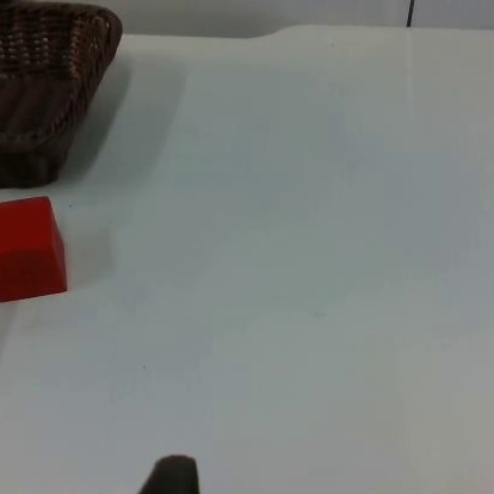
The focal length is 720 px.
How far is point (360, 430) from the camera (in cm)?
43.0
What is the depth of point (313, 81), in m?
0.668
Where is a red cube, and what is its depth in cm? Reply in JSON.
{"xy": [23, 247], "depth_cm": 46.8}
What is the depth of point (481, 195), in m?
0.560
